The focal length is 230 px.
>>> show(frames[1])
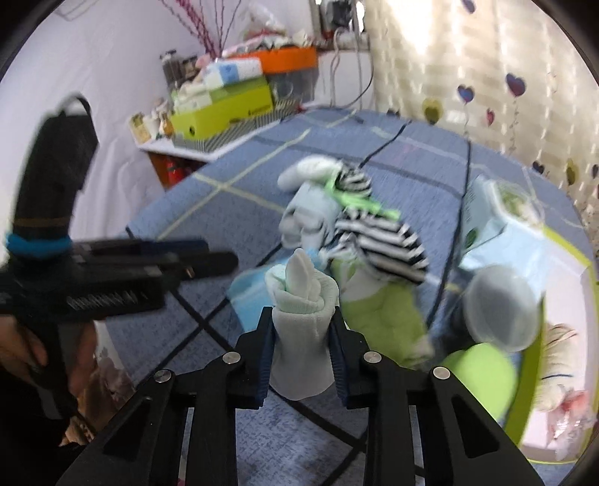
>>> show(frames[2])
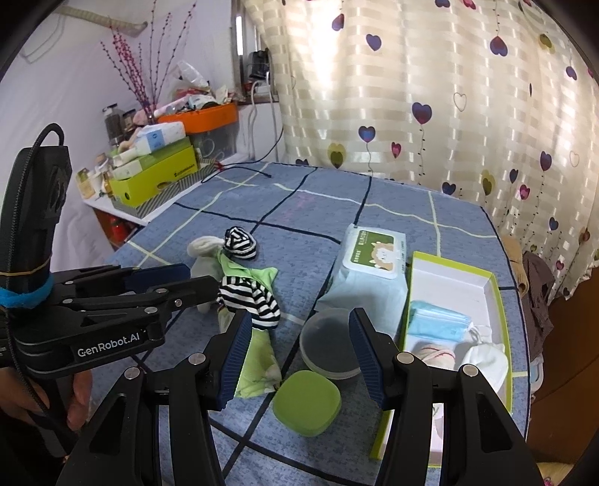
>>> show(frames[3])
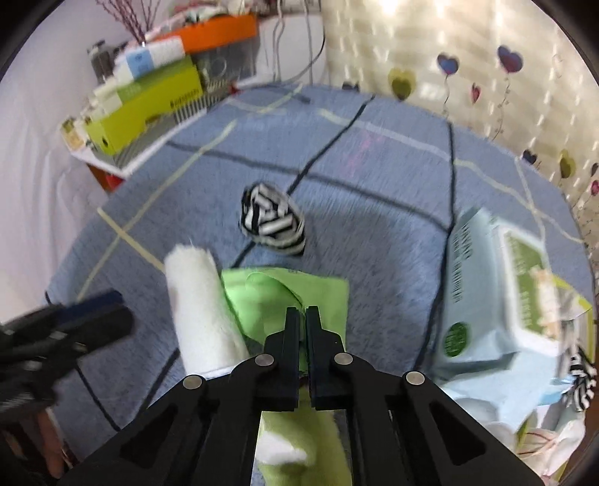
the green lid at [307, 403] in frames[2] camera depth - 15.2 centimetres
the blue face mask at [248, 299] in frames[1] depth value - 17.2 centimetres
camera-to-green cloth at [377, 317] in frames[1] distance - 15.1 centimetres
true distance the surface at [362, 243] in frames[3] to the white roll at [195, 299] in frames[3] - 14.0 centimetres
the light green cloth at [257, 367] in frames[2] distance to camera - 20.1 centimetres
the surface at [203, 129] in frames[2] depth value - 62.3 centimetres
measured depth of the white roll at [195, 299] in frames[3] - 14.9 centimetres
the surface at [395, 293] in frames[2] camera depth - 22.5 centimetres
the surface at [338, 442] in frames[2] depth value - 16.3 centimetres
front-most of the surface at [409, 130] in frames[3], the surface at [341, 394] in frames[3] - The surface at [341, 394] in frames[3]
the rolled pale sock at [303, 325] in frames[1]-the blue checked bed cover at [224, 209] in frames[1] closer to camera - The rolled pale sock
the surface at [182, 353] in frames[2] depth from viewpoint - 23.8 centimetres
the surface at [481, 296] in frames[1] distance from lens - 11.7 centimetres
